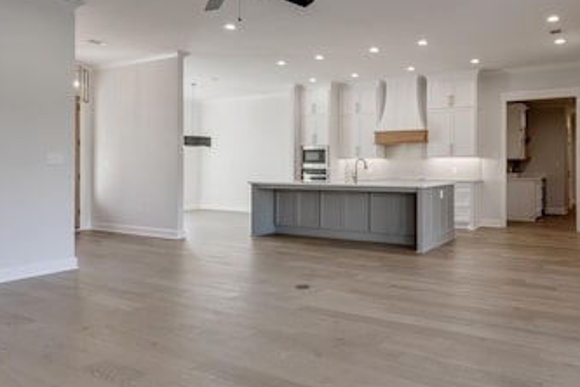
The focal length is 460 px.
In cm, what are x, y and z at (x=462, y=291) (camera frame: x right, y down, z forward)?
(152, 85, 388)

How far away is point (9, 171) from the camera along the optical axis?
4.89 metres

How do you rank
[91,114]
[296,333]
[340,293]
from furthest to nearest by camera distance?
1. [91,114]
2. [340,293]
3. [296,333]

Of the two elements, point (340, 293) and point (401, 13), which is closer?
point (340, 293)

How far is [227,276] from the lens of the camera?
4772 millimetres

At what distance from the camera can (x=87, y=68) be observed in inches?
329

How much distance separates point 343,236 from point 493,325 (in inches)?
151

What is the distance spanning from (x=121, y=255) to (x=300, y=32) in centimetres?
366

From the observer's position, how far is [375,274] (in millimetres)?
4631

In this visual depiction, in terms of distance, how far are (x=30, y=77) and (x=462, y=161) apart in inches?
269

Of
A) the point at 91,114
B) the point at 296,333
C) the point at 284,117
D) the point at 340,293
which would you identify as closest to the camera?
the point at 296,333

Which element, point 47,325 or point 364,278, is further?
point 364,278

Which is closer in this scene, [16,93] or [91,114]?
[16,93]

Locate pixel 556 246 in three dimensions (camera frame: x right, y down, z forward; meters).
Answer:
(3.67, 0.72, 5.92)

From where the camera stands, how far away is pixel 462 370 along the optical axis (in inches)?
94.9

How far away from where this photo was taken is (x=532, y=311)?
331 centimetres

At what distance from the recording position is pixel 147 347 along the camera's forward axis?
2.96m

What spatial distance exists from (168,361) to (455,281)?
8.87 feet

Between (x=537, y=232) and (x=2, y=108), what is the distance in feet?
24.4

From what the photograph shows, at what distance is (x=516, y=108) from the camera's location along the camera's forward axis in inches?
362

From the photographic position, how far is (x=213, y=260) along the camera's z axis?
18.4 feet

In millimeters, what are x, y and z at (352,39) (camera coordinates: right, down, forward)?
(917, -2182, 6274)

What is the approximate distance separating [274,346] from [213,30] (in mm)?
4534
